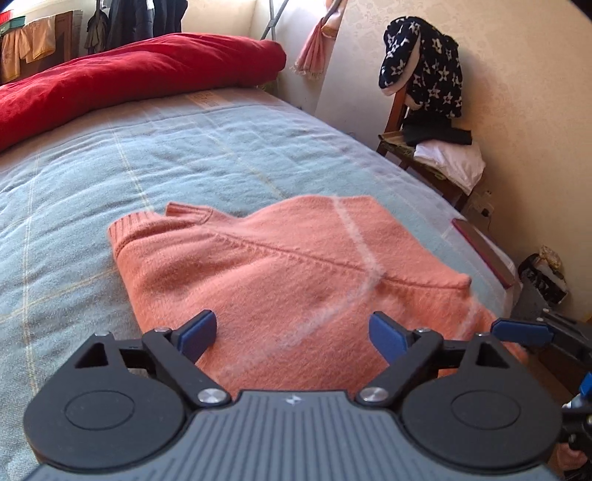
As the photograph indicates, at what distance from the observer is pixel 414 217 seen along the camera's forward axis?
38.1cm

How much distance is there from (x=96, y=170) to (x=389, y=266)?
383 mm

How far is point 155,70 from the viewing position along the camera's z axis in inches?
18.83

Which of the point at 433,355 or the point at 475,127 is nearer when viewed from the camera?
the point at 433,355

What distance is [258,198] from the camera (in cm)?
32.6

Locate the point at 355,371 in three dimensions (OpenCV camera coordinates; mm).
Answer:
(37, 72, 151)

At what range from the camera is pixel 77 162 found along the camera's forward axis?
30.8 cm

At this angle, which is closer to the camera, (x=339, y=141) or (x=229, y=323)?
(x=229, y=323)

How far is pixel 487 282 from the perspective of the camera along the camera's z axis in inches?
12.78

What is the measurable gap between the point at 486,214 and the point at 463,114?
0.504 m

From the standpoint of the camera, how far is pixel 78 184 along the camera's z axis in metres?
0.277

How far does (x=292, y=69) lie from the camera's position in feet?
5.623

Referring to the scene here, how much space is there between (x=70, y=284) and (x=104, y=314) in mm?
52

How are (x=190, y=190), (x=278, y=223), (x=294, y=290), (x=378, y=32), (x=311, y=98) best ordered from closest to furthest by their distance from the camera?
1. (x=294, y=290)
2. (x=278, y=223)
3. (x=190, y=190)
4. (x=378, y=32)
5. (x=311, y=98)

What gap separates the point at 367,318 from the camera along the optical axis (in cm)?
17.7

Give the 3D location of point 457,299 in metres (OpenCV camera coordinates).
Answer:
(0.136, 0.041, 0.198)

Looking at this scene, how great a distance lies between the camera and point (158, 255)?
0.598 feet

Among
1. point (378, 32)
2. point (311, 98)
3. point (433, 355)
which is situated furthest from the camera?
point (311, 98)

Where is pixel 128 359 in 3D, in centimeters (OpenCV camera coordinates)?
(-6.0, 4.0, 8.3)

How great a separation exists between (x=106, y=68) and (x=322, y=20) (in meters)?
1.584

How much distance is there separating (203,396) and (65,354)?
177 mm

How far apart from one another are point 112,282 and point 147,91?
0.524 meters

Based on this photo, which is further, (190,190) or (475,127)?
(475,127)
